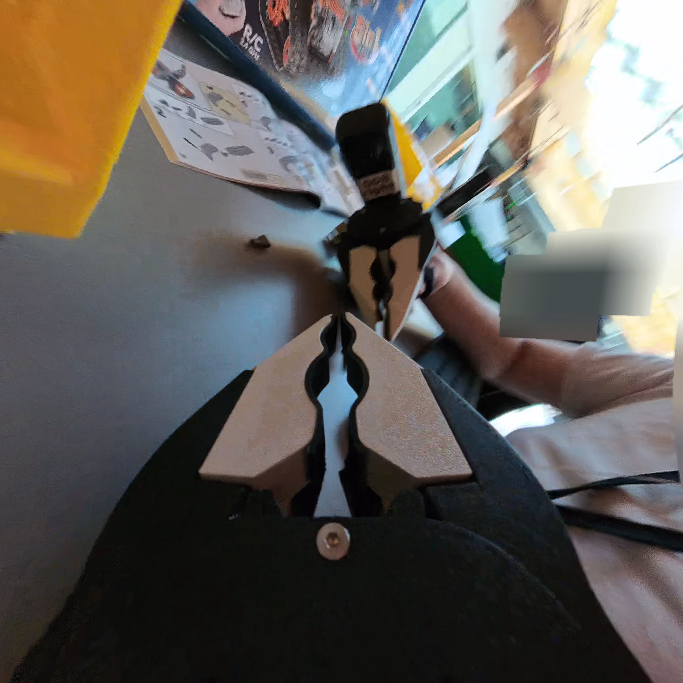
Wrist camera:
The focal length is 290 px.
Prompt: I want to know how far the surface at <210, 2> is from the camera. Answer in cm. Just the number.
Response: 25.6

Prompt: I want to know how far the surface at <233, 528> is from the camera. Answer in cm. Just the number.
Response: 5.2

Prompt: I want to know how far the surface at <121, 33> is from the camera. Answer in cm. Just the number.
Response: 6.8

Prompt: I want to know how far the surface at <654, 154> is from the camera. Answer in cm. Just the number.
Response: 426.4

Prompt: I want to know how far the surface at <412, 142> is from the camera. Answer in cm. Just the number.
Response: 71.1

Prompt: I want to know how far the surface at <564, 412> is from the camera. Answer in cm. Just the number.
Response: 39.8

